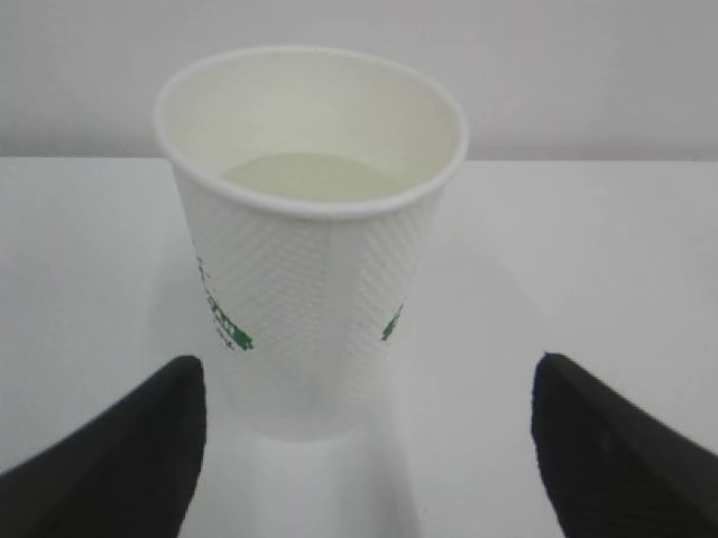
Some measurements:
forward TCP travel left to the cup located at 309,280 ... 10 millimetres
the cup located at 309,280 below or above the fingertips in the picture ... above
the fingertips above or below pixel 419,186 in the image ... below
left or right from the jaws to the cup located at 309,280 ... left
